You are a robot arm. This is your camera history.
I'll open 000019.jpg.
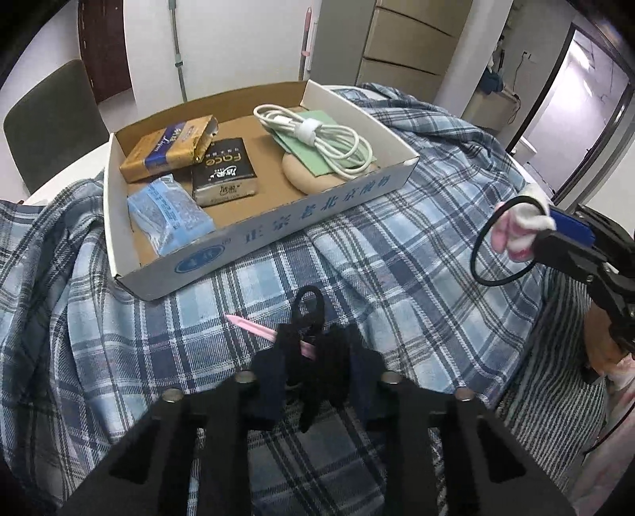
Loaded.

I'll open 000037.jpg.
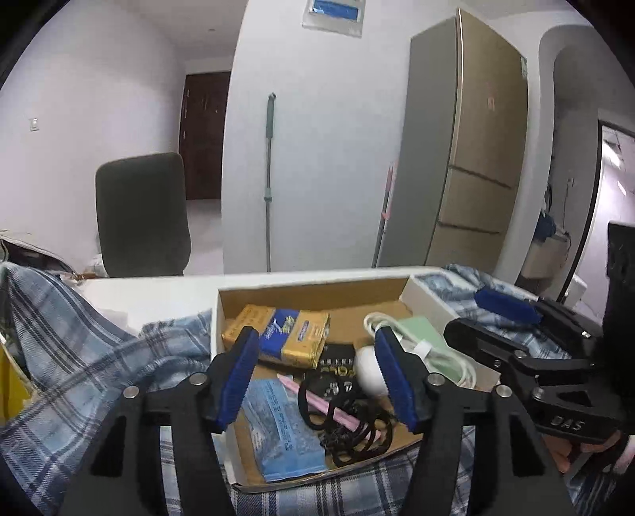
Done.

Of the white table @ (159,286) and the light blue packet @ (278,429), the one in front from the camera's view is the light blue packet.
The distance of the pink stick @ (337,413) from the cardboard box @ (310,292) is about 5.6 in.
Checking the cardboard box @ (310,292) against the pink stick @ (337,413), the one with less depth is the pink stick.
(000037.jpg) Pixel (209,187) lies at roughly 136.9 in from the camera.
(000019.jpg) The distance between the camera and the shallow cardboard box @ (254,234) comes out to 5.5 in.
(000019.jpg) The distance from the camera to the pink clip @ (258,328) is 5.3 in.
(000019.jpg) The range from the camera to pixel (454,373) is 5.3 in.
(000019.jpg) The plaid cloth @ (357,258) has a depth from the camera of 6.5 in.
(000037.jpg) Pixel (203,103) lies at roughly 111.1 in from the camera.
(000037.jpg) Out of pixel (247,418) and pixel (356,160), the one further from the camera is pixel (356,160).
